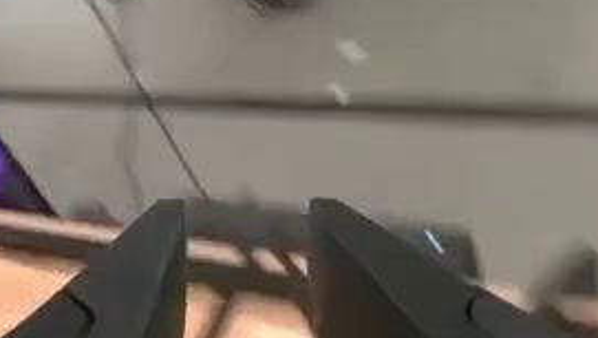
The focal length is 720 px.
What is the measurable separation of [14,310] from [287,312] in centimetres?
22.4

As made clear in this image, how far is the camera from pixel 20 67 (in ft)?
7.701

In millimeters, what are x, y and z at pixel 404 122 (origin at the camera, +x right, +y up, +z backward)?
(250, 116, -1799)

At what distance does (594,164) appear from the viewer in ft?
5.238

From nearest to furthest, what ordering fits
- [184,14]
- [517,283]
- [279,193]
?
[517,283], [279,193], [184,14]

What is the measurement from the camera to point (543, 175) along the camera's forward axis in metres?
1.606

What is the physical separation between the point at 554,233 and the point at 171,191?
0.884 metres

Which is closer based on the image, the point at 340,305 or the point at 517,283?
the point at 340,305

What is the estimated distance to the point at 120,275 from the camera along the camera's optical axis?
77 mm

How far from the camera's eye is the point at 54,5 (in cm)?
258.6

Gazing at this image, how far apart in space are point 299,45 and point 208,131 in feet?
1.237

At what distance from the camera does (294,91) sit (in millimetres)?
1945

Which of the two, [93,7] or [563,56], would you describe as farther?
[93,7]

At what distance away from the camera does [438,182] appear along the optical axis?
1.664m

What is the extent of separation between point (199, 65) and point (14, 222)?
4.914 ft

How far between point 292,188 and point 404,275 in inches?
65.39

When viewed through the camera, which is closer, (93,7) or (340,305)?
(340,305)

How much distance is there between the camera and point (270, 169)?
1.799 meters

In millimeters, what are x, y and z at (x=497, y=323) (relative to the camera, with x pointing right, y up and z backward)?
(18, -14, -73)

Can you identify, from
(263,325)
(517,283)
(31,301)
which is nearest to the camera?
(263,325)

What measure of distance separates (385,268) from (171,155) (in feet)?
6.091

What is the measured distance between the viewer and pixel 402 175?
1695 millimetres

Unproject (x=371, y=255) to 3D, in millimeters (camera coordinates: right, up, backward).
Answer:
(8, -10, -88)
